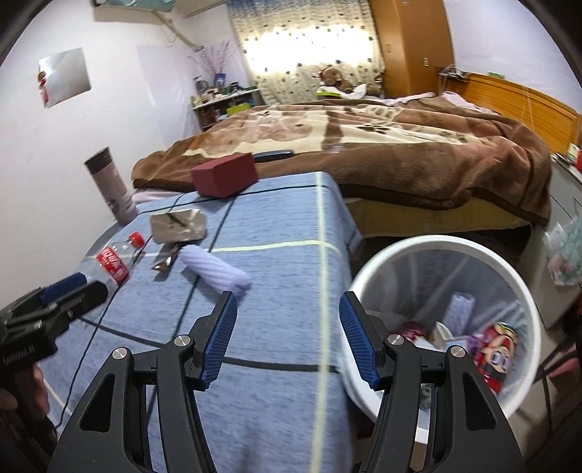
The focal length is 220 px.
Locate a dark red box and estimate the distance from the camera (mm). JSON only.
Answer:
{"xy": [224, 179], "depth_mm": 397}

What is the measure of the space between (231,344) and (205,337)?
135mm

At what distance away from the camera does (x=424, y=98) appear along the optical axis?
1.243 meters

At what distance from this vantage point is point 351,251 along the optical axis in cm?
49.6

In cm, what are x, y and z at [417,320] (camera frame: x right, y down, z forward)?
(21.0, 12.4, 29.8)

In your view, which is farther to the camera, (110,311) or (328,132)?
(328,132)

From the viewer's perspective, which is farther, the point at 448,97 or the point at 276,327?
the point at 448,97

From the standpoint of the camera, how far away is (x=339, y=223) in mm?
345

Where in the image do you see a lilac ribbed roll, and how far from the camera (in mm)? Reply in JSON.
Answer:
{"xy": [215, 271], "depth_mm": 236}

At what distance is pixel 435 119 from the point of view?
0.731 m

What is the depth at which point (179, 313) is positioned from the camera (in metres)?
0.236

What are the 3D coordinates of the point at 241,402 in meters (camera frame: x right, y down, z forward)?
(-0.037, 0.135, 0.151)

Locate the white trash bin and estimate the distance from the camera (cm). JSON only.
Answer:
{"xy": [375, 276], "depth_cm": 22.9}

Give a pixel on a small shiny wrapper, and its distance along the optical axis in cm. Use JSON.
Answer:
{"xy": [166, 259], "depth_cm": 29.9}

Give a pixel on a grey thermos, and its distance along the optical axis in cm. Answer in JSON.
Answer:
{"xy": [110, 184], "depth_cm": 39.5}

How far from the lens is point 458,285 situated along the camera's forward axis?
0.241 m

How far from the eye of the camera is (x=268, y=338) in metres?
0.196

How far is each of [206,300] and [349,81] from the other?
262.8 cm

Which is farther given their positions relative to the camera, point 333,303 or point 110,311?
point 110,311

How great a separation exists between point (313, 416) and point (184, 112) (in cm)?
247.2

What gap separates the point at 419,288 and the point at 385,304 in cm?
6.2

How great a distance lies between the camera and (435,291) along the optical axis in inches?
10.76

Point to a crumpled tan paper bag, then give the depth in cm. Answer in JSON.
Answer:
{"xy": [178, 226], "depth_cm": 32.1}
